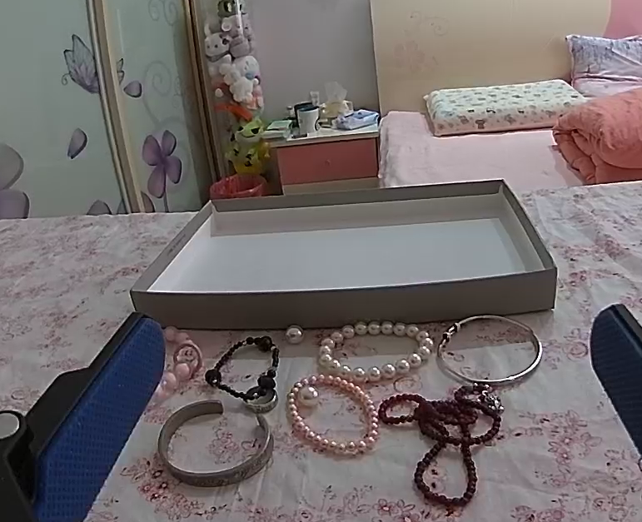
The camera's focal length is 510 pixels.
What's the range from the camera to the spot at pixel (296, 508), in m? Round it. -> 0.24 m
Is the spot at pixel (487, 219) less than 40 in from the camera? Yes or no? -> Yes
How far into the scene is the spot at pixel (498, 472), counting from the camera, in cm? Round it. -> 24 cm
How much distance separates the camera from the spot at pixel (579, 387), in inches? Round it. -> 11 in
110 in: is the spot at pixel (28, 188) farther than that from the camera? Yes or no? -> No
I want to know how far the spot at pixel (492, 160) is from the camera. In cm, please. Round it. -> 160 cm
